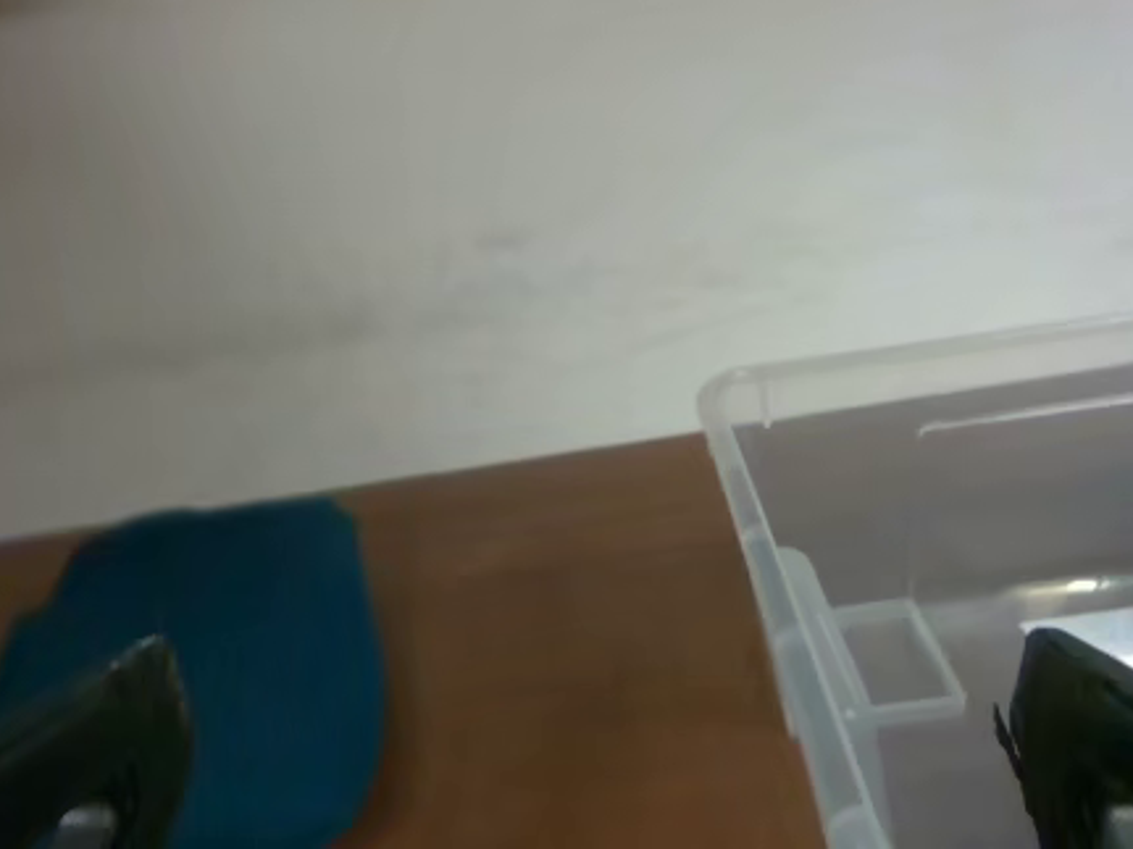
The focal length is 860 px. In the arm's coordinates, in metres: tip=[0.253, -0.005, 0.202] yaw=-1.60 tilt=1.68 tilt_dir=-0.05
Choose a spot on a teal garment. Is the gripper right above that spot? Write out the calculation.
Teal garment: at (240, 582)
Spot straight below the gripper: below the image
Error right in the image ≈ -0.214 m
Error up in the image ≈ 0.301 m
Image right, in the arm's axes = (cos(yaw), sin(yaw)) = (cos(-1.60), sin(-1.60)) = (-0.029, -1.000)
Image up, in the arm's axes = (-sin(yaw), cos(yaw)) = (1.000, -0.029)
Move = error right * image right + error up * image up = -0.214 * (-0.029, -1.000) + 0.301 * (1.000, -0.029) = (0.307, 0.205) m
New position = tip + move = (0.253, -0.005) + (0.307, 0.205) = (0.560, 0.200) m
Distance to move = sqrt(0.307^2 + 0.205^2) = 0.369 m
Lined up (within 0.02 m)? 0.369 >= 0.02, so no
